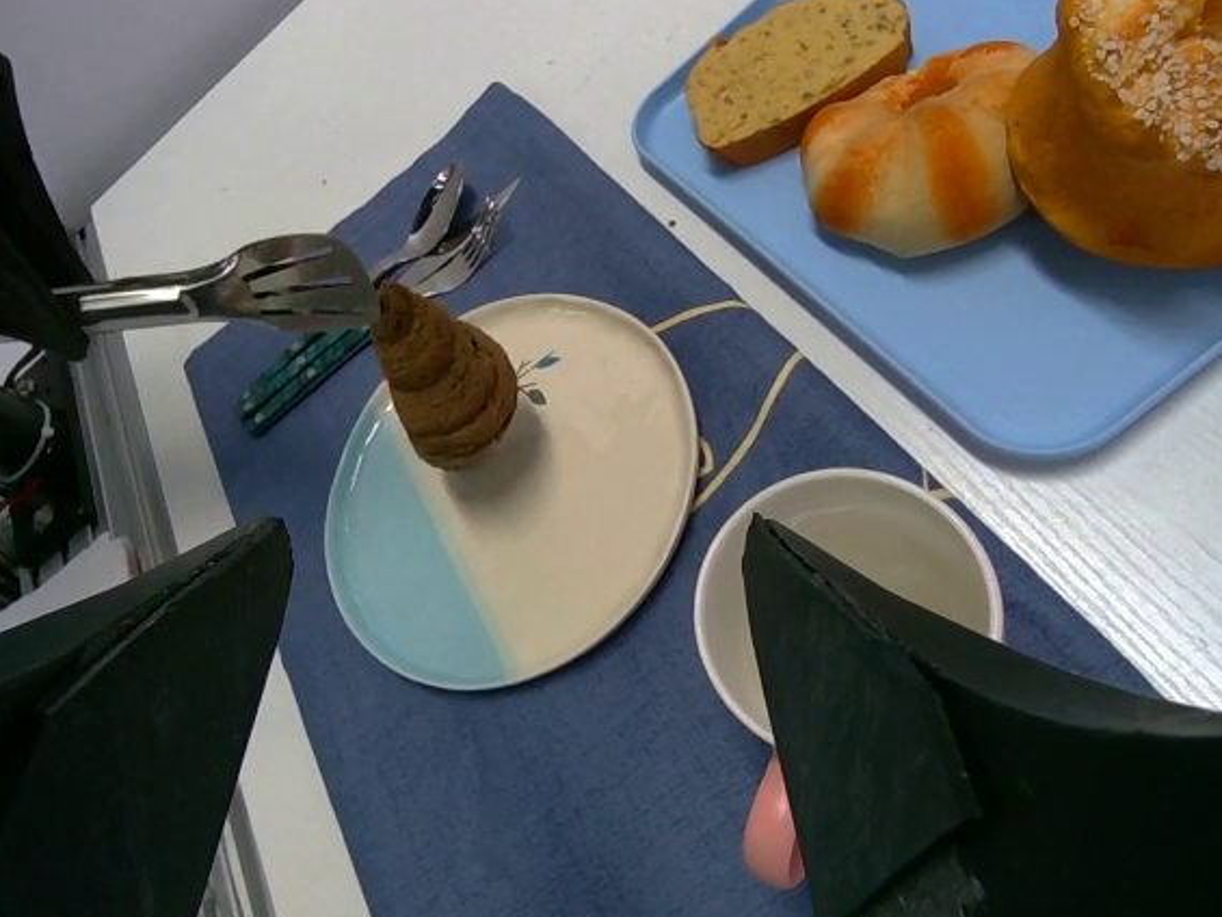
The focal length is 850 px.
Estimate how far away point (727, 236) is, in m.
0.431
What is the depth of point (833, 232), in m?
0.392
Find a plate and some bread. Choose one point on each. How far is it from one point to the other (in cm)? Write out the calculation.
Plate: at (595, 485), depth: about 39.7 cm
Bread: at (444, 377), depth: about 37.0 cm
Difference across the image: about 8.3 cm
Depth difference = 39.7 - 37.0 = 2.7 cm
Straight-line distance = sqrt(difference across the image^2 + depth difference^2) = sqrt(8.3^2 + 2.7^2) = 8.7 cm
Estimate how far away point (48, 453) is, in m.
0.631
